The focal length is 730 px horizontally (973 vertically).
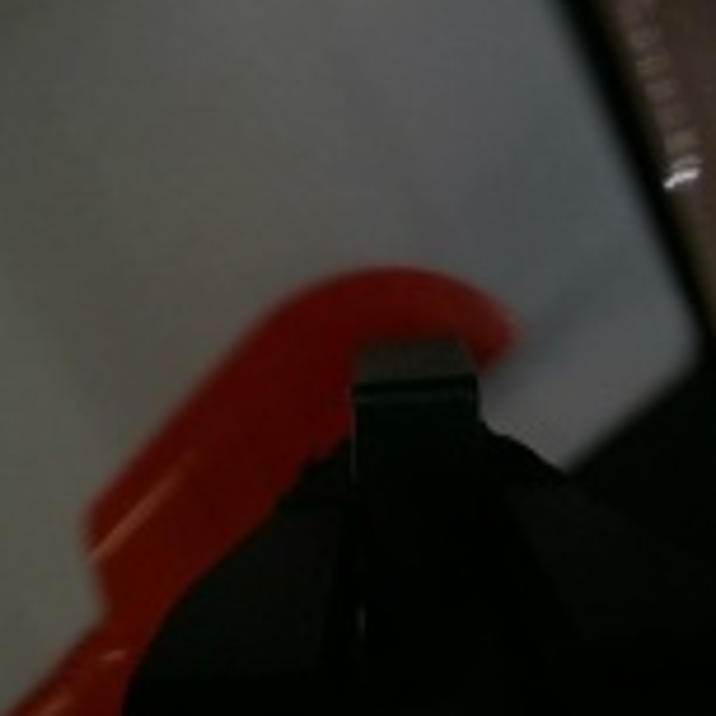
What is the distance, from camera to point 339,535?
0.102 metres

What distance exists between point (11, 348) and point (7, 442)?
0.020 meters

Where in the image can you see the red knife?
(198,479)

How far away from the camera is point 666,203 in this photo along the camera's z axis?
178mm

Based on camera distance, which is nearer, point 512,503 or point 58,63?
point 512,503

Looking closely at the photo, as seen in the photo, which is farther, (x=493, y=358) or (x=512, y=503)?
(x=493, y=358)

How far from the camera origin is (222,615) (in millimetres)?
84

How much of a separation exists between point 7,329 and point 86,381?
22 mm

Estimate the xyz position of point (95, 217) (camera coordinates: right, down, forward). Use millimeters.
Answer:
(-64, -26, 181)

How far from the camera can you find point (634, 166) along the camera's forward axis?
0.176m

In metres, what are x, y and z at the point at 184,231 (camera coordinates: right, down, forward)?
(-0.042, -0.023, 0.181)

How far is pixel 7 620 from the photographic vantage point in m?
0.205

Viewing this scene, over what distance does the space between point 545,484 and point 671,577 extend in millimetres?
31

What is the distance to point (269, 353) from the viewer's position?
18.4cm

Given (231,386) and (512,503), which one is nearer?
(512,503)

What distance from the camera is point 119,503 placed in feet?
0.635

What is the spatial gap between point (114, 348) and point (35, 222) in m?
0.030

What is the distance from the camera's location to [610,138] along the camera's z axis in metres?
0.175
